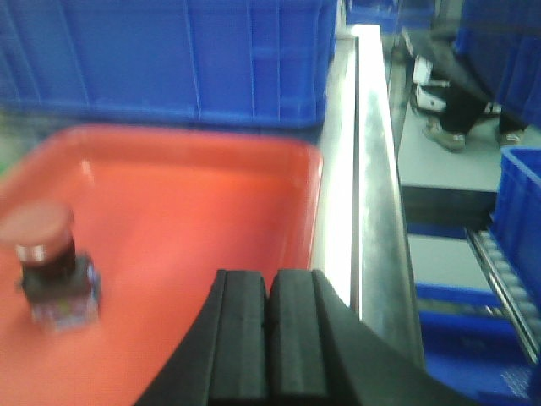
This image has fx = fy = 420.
### For this image, determine the depth of the surface at (242, 294). (in centimetres) Tell me briefly.
9.9 cm, roughly.

### With the surface at (95, 232) as zero, what's the depth of the surface at (328, 171)? (in centimetres) Tell me briefly.
About 5.9 cm.

### Work out how far the surface at (407, 348) is from the camera's viewpoint. (in centimetres) Tell me briefly.
Its depth is about 22.3 cm.

